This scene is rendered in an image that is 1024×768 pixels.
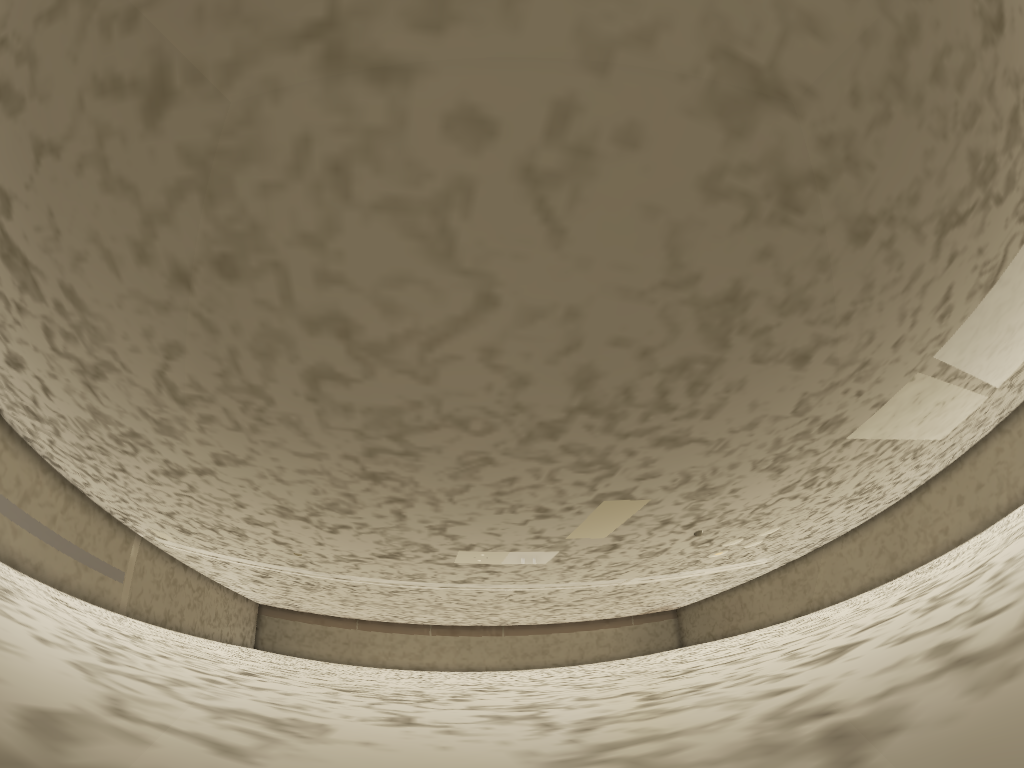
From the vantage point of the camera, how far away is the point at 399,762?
8.1 cm

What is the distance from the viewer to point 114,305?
18.3 cm

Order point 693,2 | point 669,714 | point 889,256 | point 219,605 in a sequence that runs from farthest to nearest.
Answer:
point 219,605 > point 889,256 > point 669,714 > point 693,2

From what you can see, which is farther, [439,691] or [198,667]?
[439,691]

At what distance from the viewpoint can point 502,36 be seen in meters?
0.11

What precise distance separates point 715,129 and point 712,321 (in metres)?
0.12

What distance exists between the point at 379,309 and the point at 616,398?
0.559 ft

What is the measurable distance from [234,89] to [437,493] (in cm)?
37.0

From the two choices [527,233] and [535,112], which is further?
[527,233]

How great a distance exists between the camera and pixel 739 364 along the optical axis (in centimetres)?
26.4

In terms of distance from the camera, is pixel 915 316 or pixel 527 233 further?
pixel 915 316

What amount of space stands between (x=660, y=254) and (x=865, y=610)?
0.45 meters

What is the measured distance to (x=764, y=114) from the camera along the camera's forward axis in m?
0.13

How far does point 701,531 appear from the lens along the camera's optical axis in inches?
22.96

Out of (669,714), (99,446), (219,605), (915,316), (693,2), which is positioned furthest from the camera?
(219,605)

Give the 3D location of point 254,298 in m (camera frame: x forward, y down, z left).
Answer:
(0.198, -0.048, 0.143)

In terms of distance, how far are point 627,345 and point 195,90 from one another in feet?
0.87

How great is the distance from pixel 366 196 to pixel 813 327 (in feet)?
0.94

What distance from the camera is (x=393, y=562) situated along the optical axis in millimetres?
624

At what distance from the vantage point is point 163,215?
0.483 feet

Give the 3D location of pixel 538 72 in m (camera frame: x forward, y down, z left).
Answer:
(0.124, -0.116, -0.010)

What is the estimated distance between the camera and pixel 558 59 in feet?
0.39

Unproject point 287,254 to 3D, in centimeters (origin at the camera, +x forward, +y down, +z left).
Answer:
(17.9, -6.4, 11.2)
